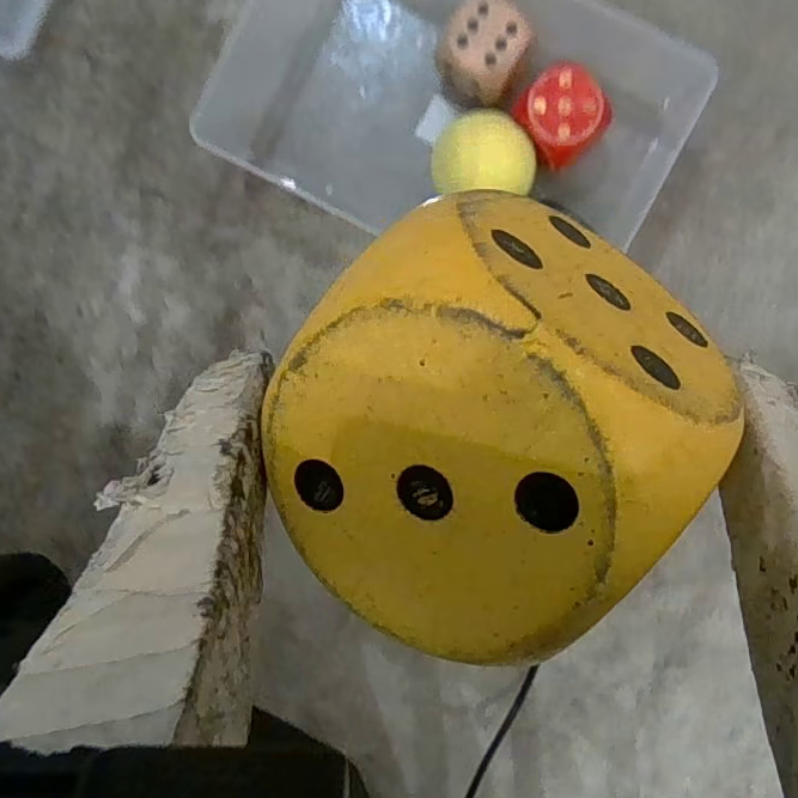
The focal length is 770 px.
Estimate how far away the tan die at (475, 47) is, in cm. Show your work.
True size ≈ 5.1 cm
Edges: (442, 36), (521, 63)
Size in pixels = √((521 − 442)² + (63 − 36)²) = 83 px
Distance = focal length × true size ÷ size in pixels = 770 × 5.1 ÷ 83 = 47.3 cm
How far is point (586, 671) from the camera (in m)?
0.544
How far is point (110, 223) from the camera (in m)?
0.534
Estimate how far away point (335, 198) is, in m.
0.522
